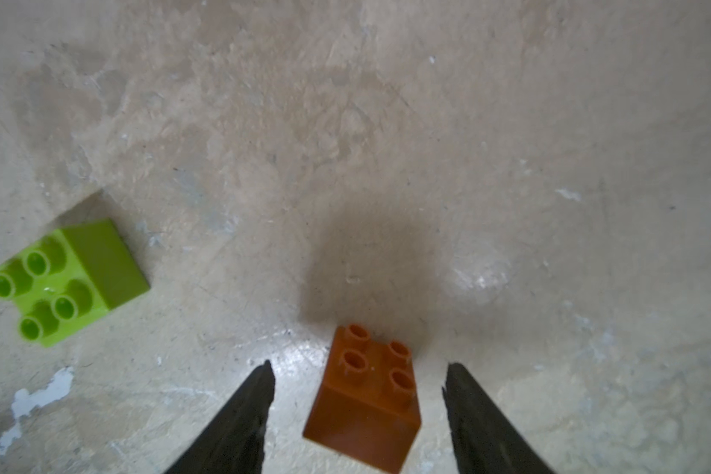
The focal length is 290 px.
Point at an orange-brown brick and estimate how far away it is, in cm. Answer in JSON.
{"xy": [365, 415], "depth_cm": 8.2}
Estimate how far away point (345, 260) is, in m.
0.11
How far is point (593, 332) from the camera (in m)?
0.11
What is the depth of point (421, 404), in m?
0.12
